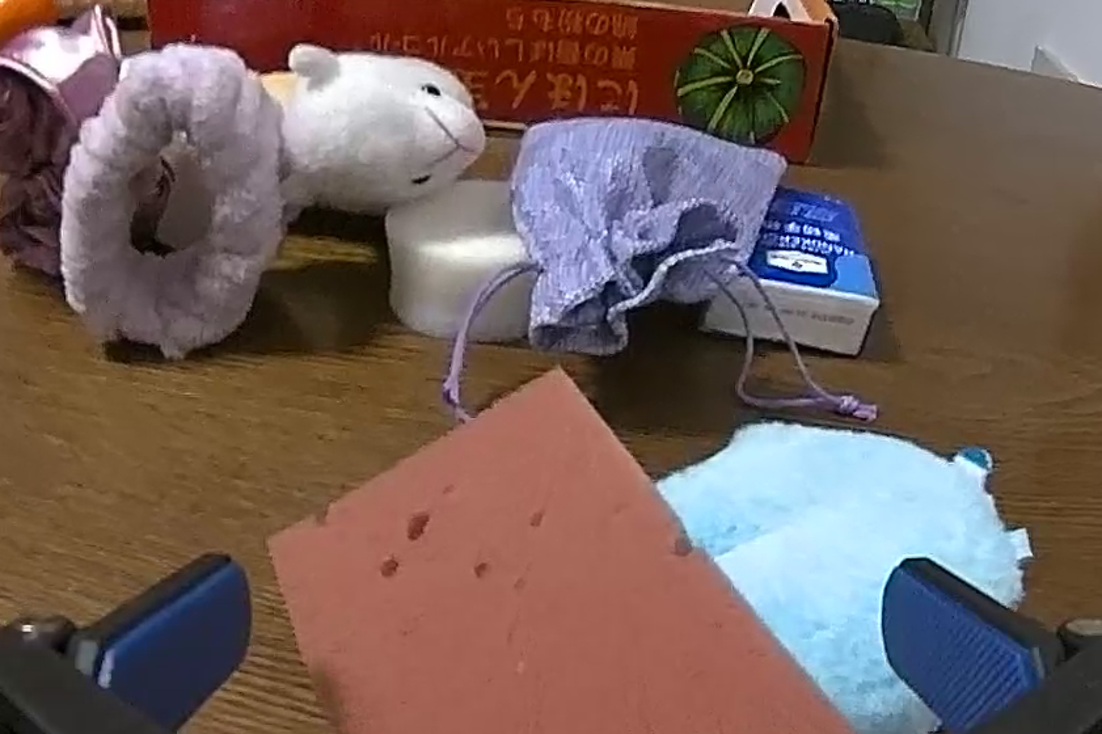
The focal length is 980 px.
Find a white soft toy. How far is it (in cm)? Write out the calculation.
Location: (379, 131)
Edge pixels: (282, 131), (482, 125)
Size in pixels = sqrt((482 - 282)^2 + (131 - 125)^2) = 200 px
Actual size: about 6.0 cm
Depth = focal length * actual size / size in pixels = 980 * 6.0 / 200 = 29.4 cm
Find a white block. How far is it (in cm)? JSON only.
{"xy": [457, 256], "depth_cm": 28.6}
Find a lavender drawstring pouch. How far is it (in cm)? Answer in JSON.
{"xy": [634, 230], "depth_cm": 25.7}
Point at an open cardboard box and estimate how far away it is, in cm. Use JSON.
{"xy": [490, 20], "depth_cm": 41.2}
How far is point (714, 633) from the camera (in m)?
0.14
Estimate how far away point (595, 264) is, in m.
0.25
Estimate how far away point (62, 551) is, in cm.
21.0
